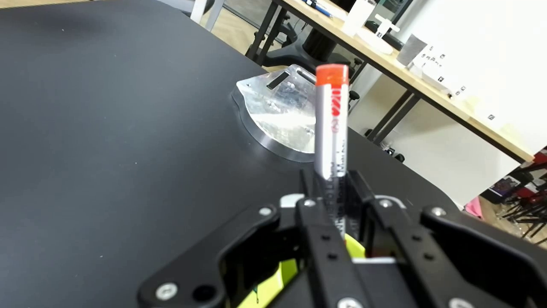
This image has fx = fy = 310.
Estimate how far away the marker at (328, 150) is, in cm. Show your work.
Real span: about 1.6 cm
Endpoints: (314, 150), (346, 150)
Span in the image = 346 - 314 = 32 px
Depth = focal length * real span / span in the image = 310 * 1.6 / 32 = 15.5 cm
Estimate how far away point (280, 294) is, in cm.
8.4
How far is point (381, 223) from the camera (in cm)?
11.0
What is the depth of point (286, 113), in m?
0.47
